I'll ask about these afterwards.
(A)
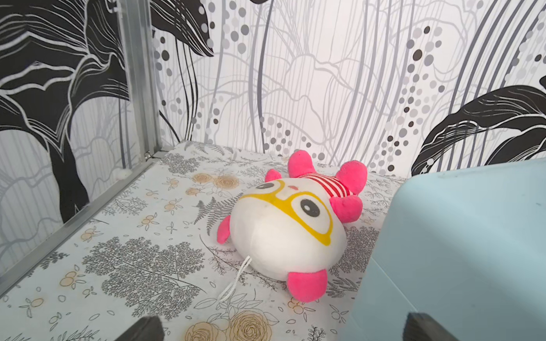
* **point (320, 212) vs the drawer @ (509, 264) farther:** point (320, 212)
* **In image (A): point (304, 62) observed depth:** 46.1 centimetres
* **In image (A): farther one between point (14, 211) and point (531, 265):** point (14, 211)
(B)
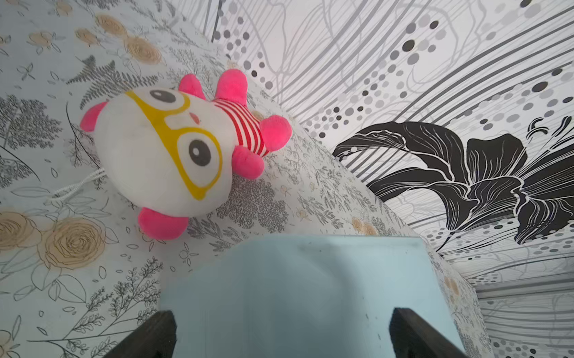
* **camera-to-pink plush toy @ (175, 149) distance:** 18.4 centimetres
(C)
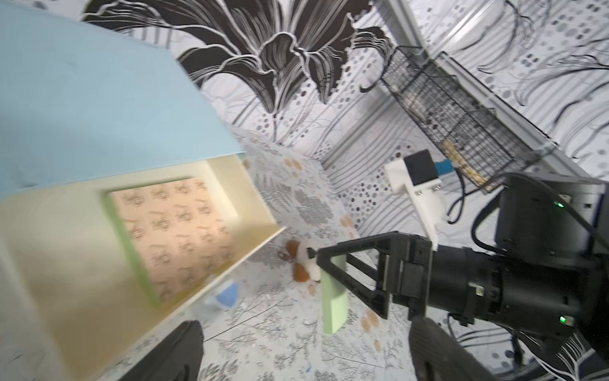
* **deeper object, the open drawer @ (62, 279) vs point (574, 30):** point (574, 30)
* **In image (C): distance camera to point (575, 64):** 53.1 centimetres
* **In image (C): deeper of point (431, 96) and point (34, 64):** point (431, 96)
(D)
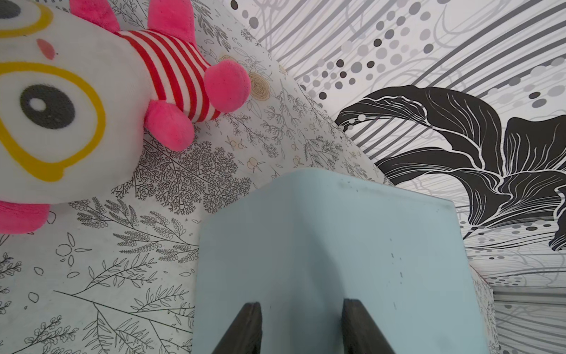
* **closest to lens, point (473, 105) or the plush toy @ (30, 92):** the plush toy @ (30, 92)
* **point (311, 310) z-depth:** 9.5 centimetres
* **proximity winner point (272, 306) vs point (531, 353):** point (272, 306)
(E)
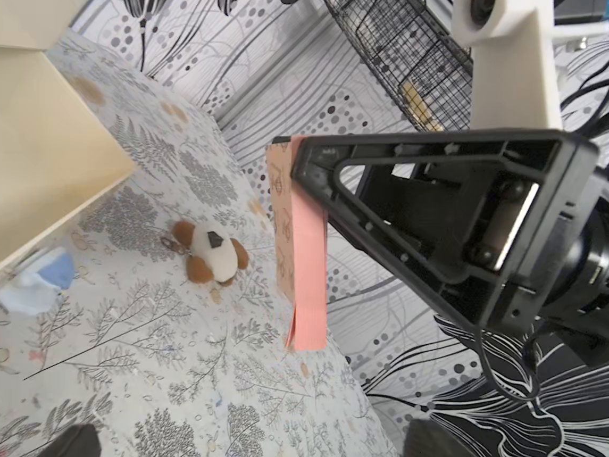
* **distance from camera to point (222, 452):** 29.4 centimetres
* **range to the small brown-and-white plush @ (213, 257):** 39.5 centimetres
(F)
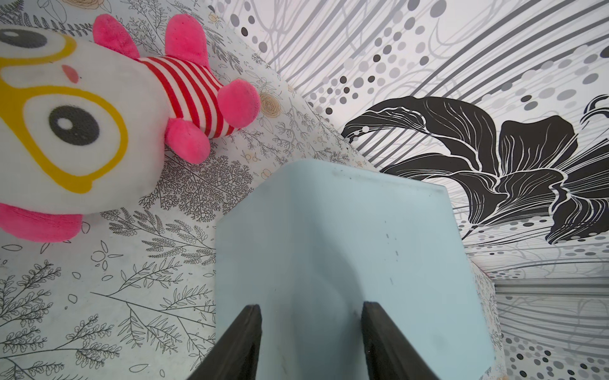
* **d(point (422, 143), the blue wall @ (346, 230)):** 34.3 centimetres
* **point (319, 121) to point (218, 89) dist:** 19.6 centimetres
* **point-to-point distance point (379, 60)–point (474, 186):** 30.2 centimetres
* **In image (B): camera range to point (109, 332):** 16.8 centimetres
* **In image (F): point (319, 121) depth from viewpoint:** 37.6 centimetres
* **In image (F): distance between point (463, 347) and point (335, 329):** 11.2 centimetres
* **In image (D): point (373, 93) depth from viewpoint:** 34.9 centimetres
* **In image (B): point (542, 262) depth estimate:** 61.1 centimetres
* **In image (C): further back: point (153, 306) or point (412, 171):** point (412, 171)
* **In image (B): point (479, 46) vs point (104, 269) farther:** point (479, 46)
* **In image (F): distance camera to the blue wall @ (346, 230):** 10.7 centimetres
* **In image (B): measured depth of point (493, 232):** 57.8 centimetres
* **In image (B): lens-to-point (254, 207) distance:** 30.6 centimetres
